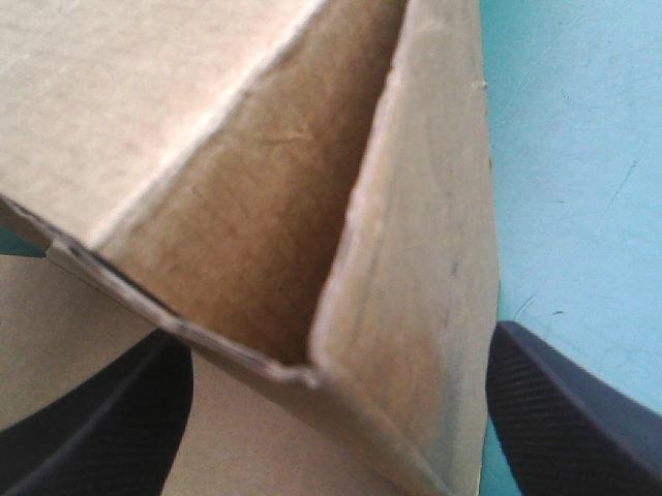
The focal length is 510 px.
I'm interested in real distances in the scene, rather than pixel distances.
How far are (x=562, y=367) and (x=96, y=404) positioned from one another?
82 millimetres

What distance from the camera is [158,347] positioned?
10.3 centimetres

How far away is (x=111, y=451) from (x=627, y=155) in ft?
0.826

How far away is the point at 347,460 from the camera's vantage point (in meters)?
0.218

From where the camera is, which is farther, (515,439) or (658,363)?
(658,363)

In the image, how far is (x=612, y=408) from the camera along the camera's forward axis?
3.22 inches

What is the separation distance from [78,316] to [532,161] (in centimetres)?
26.6

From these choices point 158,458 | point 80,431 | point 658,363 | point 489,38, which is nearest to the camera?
point 80,431

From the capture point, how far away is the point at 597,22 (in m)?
0.291

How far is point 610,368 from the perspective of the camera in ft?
0.674

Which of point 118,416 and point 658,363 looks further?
point 658,363

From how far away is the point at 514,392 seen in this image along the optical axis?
4.14 inches

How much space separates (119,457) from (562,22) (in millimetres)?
313

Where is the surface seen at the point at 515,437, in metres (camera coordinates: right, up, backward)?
(0.038, -0.044, -0.106)

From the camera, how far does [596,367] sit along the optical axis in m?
0.207

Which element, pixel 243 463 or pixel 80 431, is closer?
pixel 80 431

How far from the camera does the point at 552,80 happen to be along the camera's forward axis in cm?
28.1

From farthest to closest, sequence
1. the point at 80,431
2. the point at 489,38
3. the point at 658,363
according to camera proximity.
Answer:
the point at 489,38 → the point at 658,363 → the point at 80,431

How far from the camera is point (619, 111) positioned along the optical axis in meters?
0.260

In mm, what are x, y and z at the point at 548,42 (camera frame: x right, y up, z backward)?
(125, 104, -295)

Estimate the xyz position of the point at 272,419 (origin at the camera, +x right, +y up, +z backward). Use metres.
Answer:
(-0.026, -0.090, -0.236)

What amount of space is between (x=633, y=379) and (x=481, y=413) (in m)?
0.074

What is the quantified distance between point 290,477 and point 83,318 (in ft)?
0.515
